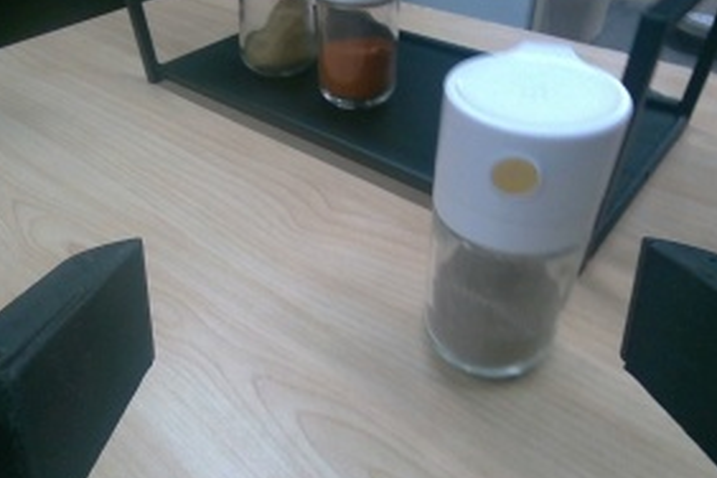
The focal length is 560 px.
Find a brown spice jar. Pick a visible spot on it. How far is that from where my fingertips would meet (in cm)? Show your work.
Where the fingertips would meet: at (383, 259), depth ≈ 11.2 cm
Brown spice jar: at (357, 67), depth ≈ 42.2 cm
Ahead = object depth - fingertip depth = 42.2 - 11.2 = 31.0 cm
Right of the fingertips ≈ 0.4 cm
Down from the fingertips ≈ -12.8 cm
Distance = √(ahead² + right² + down²) = √(31.0² + 0.4² + (-12.8)²) = 33.5 cm
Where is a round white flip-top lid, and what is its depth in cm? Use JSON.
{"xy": [537, 110], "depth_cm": 19.4}
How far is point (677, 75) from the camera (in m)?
0.483
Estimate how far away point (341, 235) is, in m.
0.345
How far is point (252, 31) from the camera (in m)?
0.483
